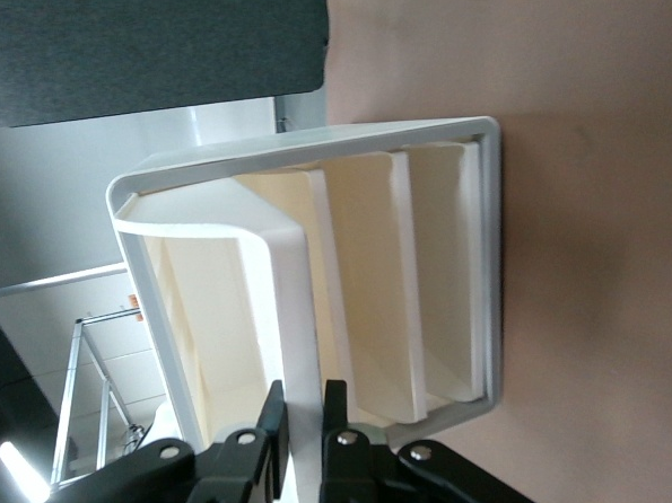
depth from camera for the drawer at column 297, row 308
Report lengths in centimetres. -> 13.7
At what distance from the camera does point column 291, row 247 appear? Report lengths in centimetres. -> 13.5
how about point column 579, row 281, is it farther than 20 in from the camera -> no
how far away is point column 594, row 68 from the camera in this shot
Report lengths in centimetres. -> 26.4
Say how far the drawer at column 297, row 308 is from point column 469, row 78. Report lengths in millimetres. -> 320
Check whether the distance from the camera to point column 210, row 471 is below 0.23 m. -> yes
